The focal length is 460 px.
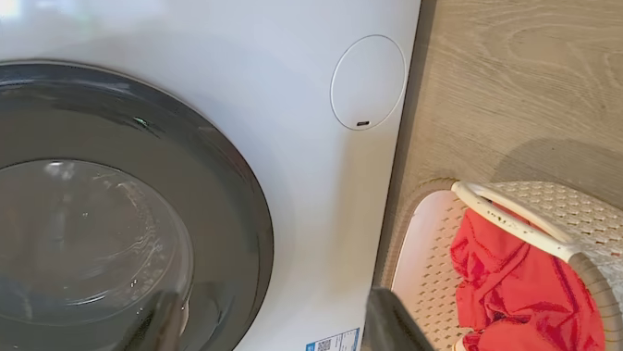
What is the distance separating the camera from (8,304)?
1.622 ft

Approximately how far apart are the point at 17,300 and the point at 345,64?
0.484 m

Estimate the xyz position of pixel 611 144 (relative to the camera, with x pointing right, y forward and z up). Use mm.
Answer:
(264, 429, 26)

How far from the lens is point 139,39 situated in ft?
1.474

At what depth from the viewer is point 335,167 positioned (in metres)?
0.614

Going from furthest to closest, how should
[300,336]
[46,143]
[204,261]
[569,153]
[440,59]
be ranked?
[300,336], [440,59], [204,261], [569,153], [46,143]

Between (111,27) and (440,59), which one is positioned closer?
(111,27)

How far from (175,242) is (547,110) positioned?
1.427 feet

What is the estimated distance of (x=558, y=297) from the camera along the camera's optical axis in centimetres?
41.2

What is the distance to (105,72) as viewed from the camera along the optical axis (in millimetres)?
413

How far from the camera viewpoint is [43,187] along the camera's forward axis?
464 millimetres

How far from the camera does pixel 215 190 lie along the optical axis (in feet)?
1.675

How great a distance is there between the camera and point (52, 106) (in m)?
0.400

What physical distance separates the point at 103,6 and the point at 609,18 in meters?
0.450

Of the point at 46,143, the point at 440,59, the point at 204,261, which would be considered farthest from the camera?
the point at 440,59

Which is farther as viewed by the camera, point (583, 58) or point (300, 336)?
point (300, 336)

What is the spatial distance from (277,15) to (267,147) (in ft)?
0.480

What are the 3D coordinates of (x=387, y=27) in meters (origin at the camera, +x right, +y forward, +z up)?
(0.088, 0.575, 0.175)

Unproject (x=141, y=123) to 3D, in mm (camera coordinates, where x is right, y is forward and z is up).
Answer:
(-168, 444, 51)

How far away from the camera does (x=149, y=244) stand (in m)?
0.548

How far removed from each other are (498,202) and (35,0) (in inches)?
17.05

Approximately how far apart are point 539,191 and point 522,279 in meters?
0.083

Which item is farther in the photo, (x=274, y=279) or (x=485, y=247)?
(x=274, y=279)
